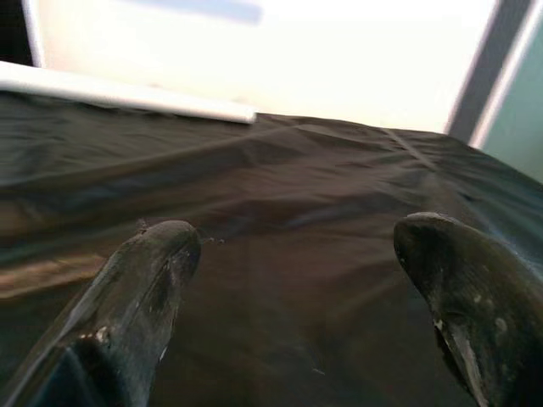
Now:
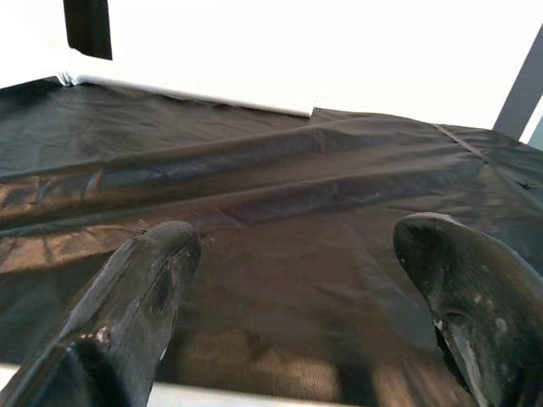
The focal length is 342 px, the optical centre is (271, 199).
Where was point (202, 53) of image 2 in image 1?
[137, 56]
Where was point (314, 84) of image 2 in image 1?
[260, 88]
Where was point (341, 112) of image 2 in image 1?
[288, 118]
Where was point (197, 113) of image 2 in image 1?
[121, 123]
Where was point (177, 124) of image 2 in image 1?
[92, 137]
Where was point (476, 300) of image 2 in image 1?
on the gripper
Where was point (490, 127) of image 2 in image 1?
[441, 130]
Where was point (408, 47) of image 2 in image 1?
[357, 49]
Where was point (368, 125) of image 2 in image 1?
[312, 133]
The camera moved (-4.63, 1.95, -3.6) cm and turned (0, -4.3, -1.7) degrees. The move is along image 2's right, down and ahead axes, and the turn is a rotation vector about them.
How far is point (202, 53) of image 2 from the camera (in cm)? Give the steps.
In image 1: (137, 56)
Lens distortion: small
Without the rotation = (137, 56) rotated by (0, 4.3, 1.7) degrees = (170, 56)
Shift in x = 170 − 202 = -32 px
Pixels from centre = 170 − 271 = -101 px
Depth = (focal length × move right − pixels from centre × move ahead) / shift = (342 × (-4.63) − (-101) × (-3.6)) / (-32) = (-1583.46 − 363.6) / (-32) = -1947.06 / (-32) = 60.8 cm
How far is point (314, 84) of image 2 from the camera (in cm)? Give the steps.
In image 1: (260, 88)
Lens distortion: small
Without the rotation = (260, 88) rotated by (0, 4.3, 1.7) degrees = (289, 88)
Shift in x = 289 − 314 = -25 px
Pixels from centre = 289 − 271 = 18 px
Depth = (focal length × move right − pixels from centre × move ahead) / shift = (342 × (-4.63) − 18 × (-3.6)) / (-25) = (-1583.46 − (-64.8)) / (-25) = -1518.66 / (-25) = 60.7 cm
